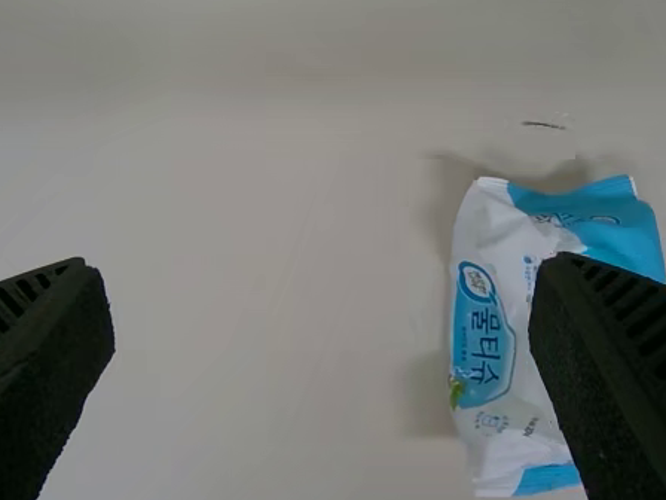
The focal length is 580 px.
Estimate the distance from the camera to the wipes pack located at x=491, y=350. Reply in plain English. 0.261 m from the camera.
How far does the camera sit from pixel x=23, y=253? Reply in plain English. Pixel x=23, y=253 sits about 0.248 m away.
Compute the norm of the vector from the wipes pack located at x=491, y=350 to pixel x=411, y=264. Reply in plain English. roughly 0.054 m
